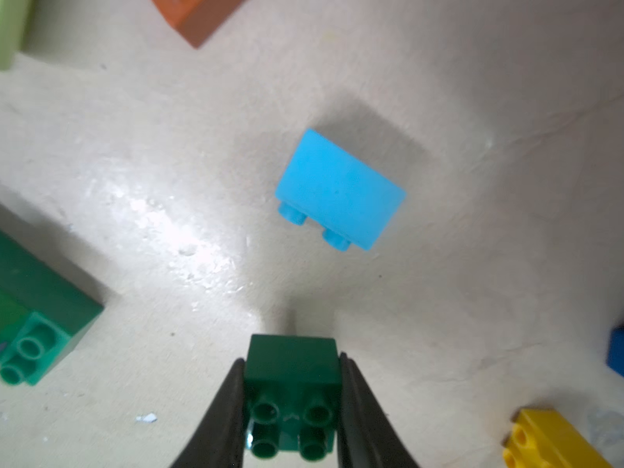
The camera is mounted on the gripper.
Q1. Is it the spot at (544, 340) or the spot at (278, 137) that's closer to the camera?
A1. The spot at (278, 137)

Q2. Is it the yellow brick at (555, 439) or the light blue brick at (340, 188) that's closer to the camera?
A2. The light blue brick

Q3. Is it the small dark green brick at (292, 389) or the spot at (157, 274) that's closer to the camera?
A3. The small dark green brick at (292, 389)

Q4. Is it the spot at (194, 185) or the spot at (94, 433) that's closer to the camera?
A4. The spot at (194, 185)

